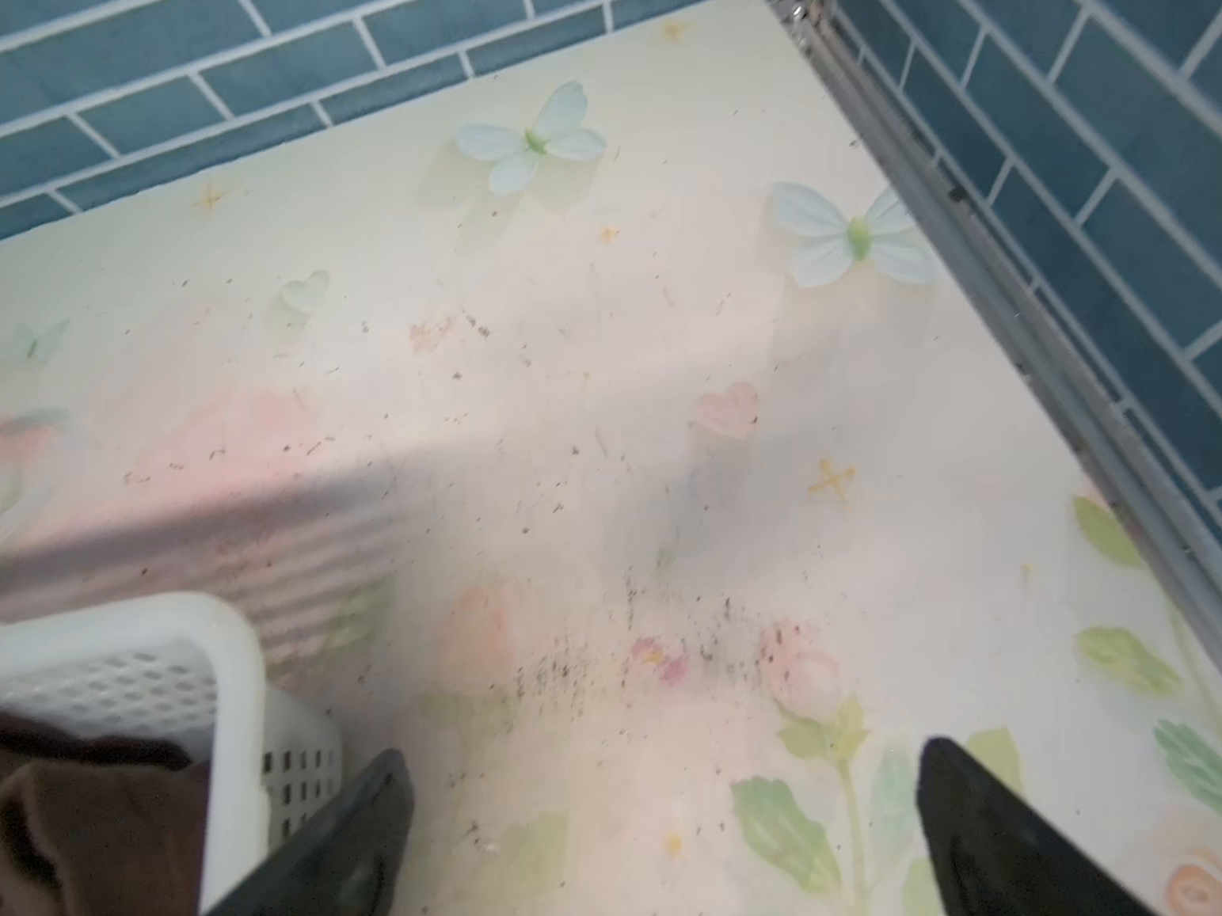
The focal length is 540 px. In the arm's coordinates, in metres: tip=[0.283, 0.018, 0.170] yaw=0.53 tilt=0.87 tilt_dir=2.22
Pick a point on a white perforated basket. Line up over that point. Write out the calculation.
White perforated basket: at (152, 666)
Going straight down, the gripper lands at: (703, 729)
Error right in the image ≈ -0.200 m
Error up in the image ≈ 0.022 m
Image right, in the arm's axes = (cos(yaw), sin(yaw)) = (cos(0.53), sin(0.53)) = (0.863, 0.506)
Image up, in the arm's axes = (-sin(yaw), cos(yaw)) = (-0.506, 0.863)
Move = error right × image right + error up × image up = -0.200 × (0.863, 0.506) + 0.022 × (-0.506, 0.863) = (-0.184, -0.082) m
Goal = tip + move = (0.283, 0.018) + (-0.184, -0.082) = (0.099, -0.064) m
Distance to move = √((-0.184)² + (-0.082)²) = 0.201 m
Lined up before the move (within 0.02 m)? 0.201 ≥ 0.02, so no
